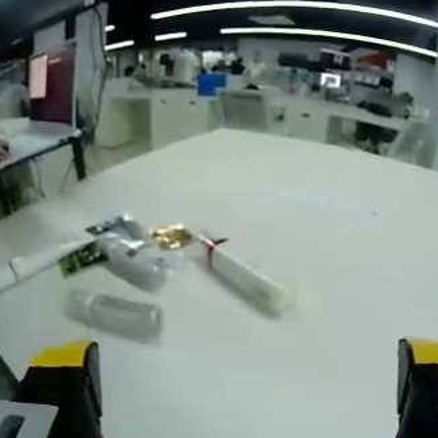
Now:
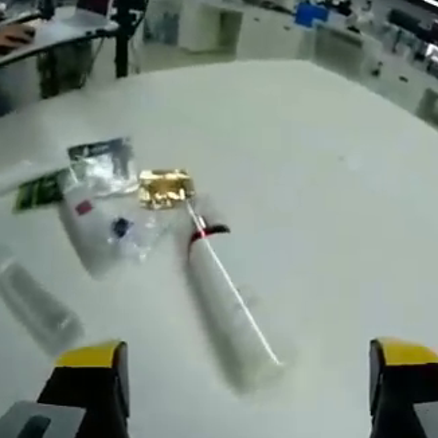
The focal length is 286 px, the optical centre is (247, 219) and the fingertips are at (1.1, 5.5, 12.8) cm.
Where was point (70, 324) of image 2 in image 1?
[158, 312]
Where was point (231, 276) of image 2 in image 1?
[242, 258]
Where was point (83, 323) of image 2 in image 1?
[164, 310]
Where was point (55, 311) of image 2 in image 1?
[147, 306]
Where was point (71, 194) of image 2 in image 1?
[117, 248]
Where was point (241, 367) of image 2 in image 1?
[269, 299]
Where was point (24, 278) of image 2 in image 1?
[113, 299]
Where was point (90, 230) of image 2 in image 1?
[142, 263]
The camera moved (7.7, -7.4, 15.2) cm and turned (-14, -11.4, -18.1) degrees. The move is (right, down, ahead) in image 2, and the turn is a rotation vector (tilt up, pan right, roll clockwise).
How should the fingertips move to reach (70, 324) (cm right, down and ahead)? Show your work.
Match in image 1: (158, 312)
Lens distortion: too large to triangulate
Depth by eye ≈ 16.8 cm
Right of the camera ≈ -12.8 cm
Down from the camera ≈ 7.6 cm
Offset = (right, down, depth) - fingertips = (-12.8, 7.6, 16.8) - (1.1, 5.5, 12.8) = (-13.9, 2.1, 4.0) cm
Between the fingers? no
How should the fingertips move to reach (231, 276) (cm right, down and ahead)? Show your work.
Match in image 1: (242, 258)
Lens distortion: small
Corrected for the turn = (242, 258) rotated by (14, 11.4, 18.1) degrees = (298, 194)
Shift in y = 194 - 276 = -82 px
Pixels from centre = 194 - 219 = -25 px
Depth = (focal length · move down - pixels from centre · move ahead) / shift = (286 · (-7.4) - (-25) · 15.2) / (-82) = (-2116.4 - (-380)) / (-82) = -1736.4 / (-82) = 21.2 cm
Right of the camera = (x - centre x) · depth / focal length = (231 - 247) · 21.2 / 286 = -1.2 cm
Down from the camera = (y - centre y) · depth / focal length = (276 - 219) · 21.2 / 286 = 4.2 cm
Offset = (right, down, depth) - fingertips = (-1.2, 4.2, 21.2) - (1.1, 5.5, 12.8) = (-2.3, -1.3, 8.4) cm
Between the fingers? no
